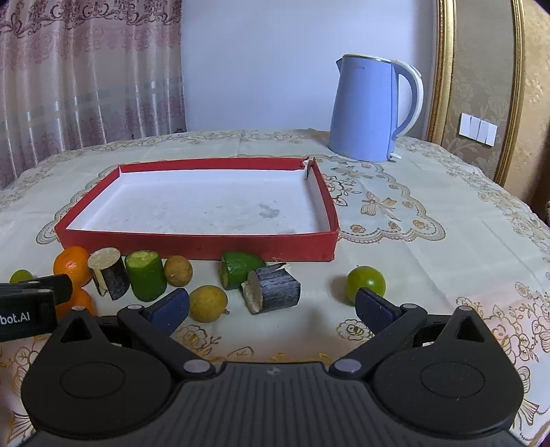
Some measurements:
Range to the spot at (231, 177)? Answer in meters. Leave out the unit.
0.38
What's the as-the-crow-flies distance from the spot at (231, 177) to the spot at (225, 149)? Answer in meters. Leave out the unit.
0.18
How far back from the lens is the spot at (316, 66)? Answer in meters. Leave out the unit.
0.96
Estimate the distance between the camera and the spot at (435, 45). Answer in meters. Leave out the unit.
0.64
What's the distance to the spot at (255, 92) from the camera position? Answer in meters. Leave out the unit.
1.11
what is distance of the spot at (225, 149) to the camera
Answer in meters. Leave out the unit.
0.53
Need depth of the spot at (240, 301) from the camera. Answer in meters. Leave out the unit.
0.20
